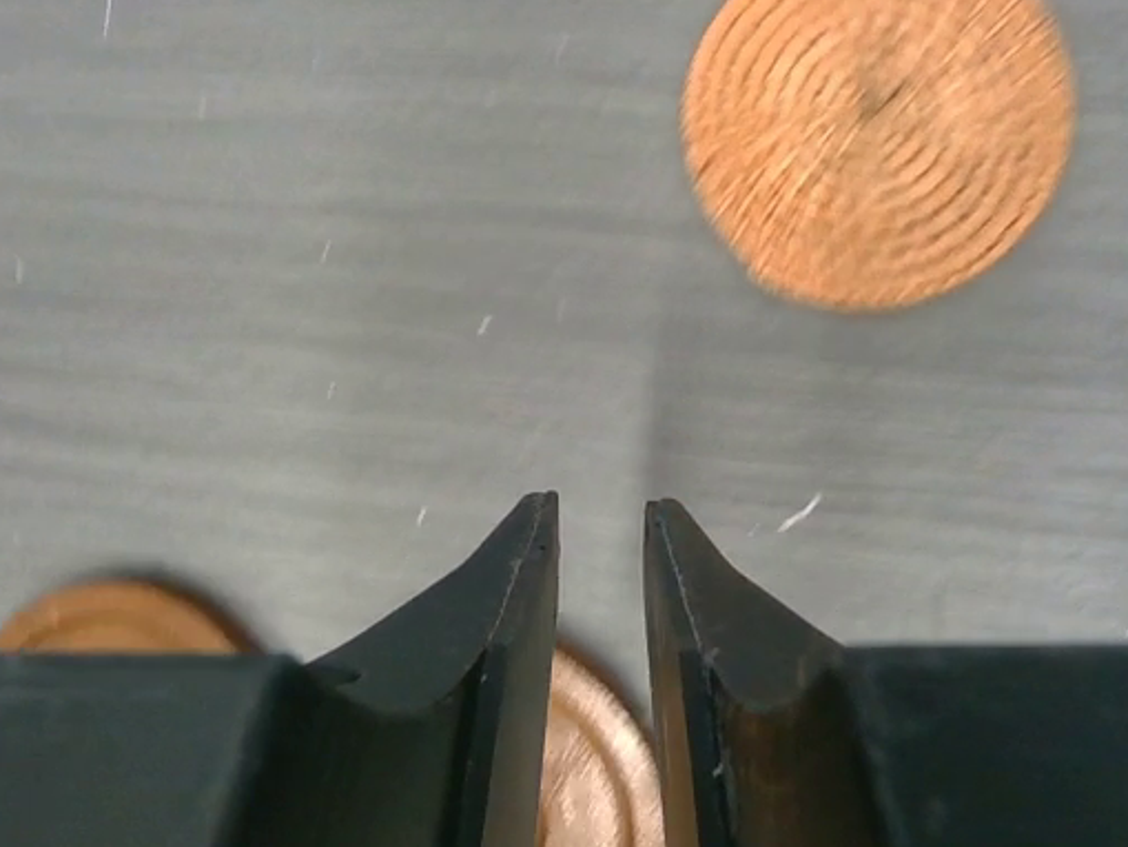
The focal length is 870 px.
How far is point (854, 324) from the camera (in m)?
0.23
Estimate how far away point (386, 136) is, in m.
0.25
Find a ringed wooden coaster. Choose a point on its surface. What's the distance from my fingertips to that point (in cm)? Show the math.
Where the fingertips would meet: pixel (598, 513), depth ≈ 14.9 cm
Ringed wooden coaster: pixel (880, 89), depth ≈ 22.2 cm
Ahead = object depth - fingertip depth = 22.2 - 14.9 = 7.3 cm
Right of the fingertips ≈ 7.1 cm
Down from the fingertips ≈ -10.0 cm
Distance = √(ahead² + right² + down²) = √(7.3² + 7.1² + (-10.0)²) = 14.3 cm
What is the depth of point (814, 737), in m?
0.04
